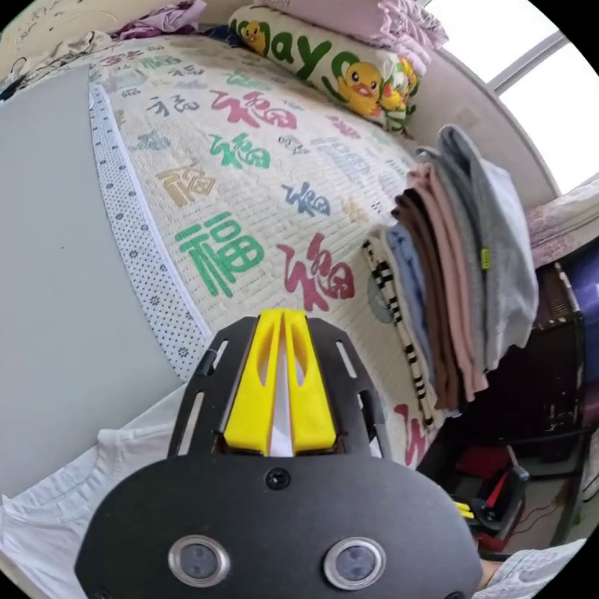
Which is further off, the surface at (332, 126) or the surface at (448, 212)?
Answer: surface at (332, 126)
Ranking the surface at (119, 382) and the surface at (216, 147) by distance from the camera, which comes out farther?
Answer: surface at (216, 147)
Along the viewing direction, how far away is the surface at (357, 338) (centimetres)?
Answer: 30.9
What depth would a depth sensor at the camera report for the surface at (437, 321) (centimetres)?
Answer: 31.6
How much distance separates the camera from the surface at (157, 187) (centimetres)?
Answer: 23.9
